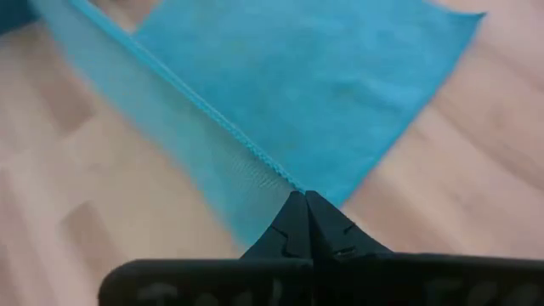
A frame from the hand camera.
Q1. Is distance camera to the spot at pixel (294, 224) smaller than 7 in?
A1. yes

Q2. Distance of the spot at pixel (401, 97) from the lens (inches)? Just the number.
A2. 9.5

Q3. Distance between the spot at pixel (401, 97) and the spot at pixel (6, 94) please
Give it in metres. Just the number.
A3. 0.440

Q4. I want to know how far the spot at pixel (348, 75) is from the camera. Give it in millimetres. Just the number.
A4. 256

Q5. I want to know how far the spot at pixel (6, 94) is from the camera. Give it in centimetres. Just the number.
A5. 32.6

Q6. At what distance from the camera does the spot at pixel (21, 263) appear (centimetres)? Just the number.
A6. 26.6

